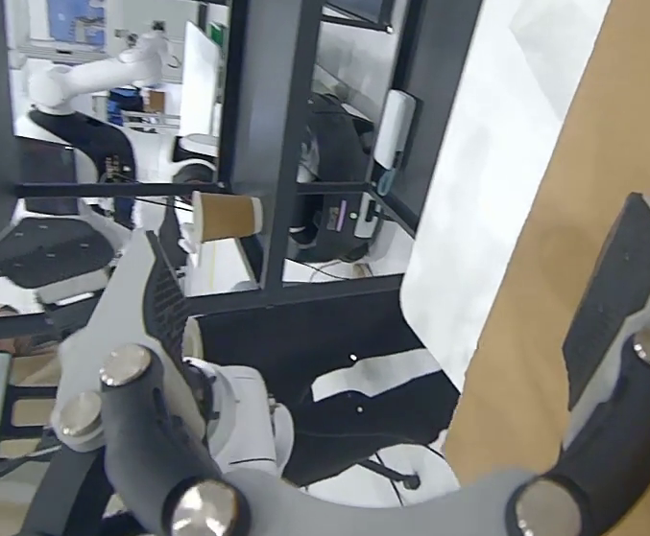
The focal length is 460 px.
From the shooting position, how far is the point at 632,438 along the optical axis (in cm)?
6.1

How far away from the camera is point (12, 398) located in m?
0.327

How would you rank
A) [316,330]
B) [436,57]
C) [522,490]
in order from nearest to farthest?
1. [522,490]
2. [436,57]
3. [316,330]

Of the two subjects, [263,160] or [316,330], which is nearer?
[263,160]

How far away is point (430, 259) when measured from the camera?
1.602ft

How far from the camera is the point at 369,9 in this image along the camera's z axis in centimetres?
143.6

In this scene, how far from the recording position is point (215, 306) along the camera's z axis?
2.310ft

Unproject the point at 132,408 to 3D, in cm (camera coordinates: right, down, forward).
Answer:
(-3.0, 2.2, 8.2)

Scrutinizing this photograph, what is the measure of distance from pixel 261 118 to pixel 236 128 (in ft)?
0.478

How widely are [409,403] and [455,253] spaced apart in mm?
843

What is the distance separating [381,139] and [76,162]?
1.102 metres

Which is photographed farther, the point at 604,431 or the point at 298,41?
the point at 298,41

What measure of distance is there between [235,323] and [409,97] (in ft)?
1.789

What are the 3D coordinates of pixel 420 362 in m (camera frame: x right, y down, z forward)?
(0.287, 0.314, 1.495)

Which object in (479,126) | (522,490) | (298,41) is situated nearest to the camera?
(522,490)

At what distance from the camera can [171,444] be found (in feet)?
0.255

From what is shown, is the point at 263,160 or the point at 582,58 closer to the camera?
the point at 582,58

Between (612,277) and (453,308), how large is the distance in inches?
15.15

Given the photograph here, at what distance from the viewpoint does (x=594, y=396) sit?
0.072 metres

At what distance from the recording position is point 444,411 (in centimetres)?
124.1

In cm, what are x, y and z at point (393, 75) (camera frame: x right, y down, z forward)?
(12.1, -35.8, 85.5)

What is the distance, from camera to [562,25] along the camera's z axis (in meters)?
0.294

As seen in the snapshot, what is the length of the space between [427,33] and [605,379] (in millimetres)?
851
